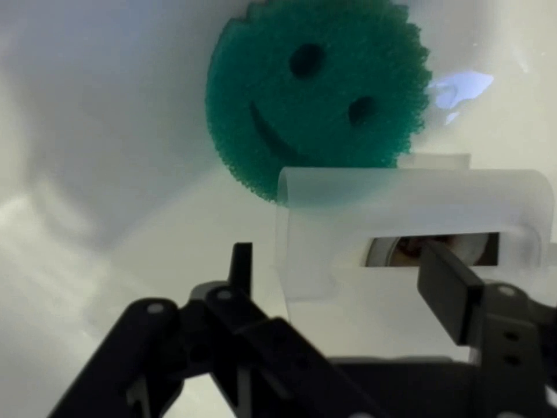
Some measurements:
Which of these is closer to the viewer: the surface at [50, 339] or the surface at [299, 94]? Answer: The surface at [299, 94] is in front.
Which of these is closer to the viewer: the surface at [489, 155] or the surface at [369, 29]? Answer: The surface at [369, 29] is in front.
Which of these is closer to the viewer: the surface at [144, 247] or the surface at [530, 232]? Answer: The surface at [530, 232] is in front.
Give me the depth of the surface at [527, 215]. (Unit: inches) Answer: That's 7.6 inches.
